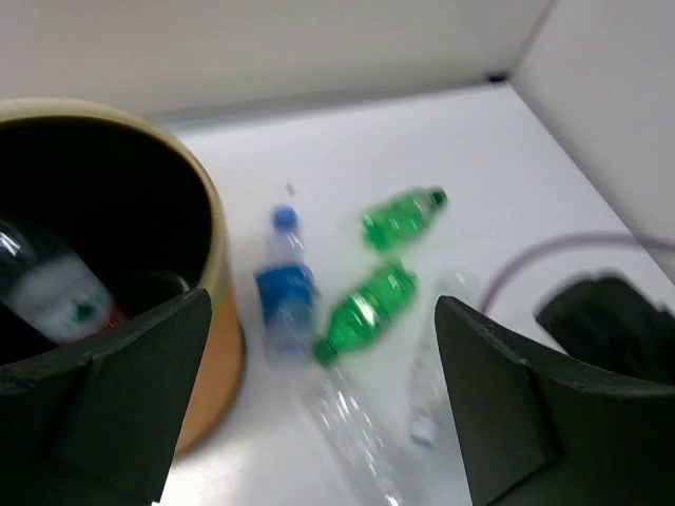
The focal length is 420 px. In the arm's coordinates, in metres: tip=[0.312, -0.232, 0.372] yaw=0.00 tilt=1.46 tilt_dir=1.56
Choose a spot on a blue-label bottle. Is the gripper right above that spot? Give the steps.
Blue-label bottle: pixel (286, 290)
Spot straight below the gripper: (274, 448)
Gap right in the picture ≈ -0.005 m (as if seen from straight overhead; perspective puts the point's pixel right of the landing spot)
Gap up in the picture ≈ 0.152 m
Picture right, in the arm's axes = (cos(yaw), sin(yaw)) = (cos(0.00), sin(0.00)) = (1.000, 0.000)
Picture up, in the arm's axes = (-sin(yaw), cos(yaw)) = (0.000, 1.000)
Move = gap right × picture right + gap up × picture up = -0.005 × (1.000, 0.000) + 0.152 × (0.000, 1.000) = (-0.005, 0.152) m
Target = tip + move = (0.312, -0.232) + (-0.005, 0.152) = (0.307, -0.080) m
Length of the move = √((-0.005)² + 0.152²) = 0.152 m
Lined up (within 0.02 m)? 0.152 ≥ 0.02, so no
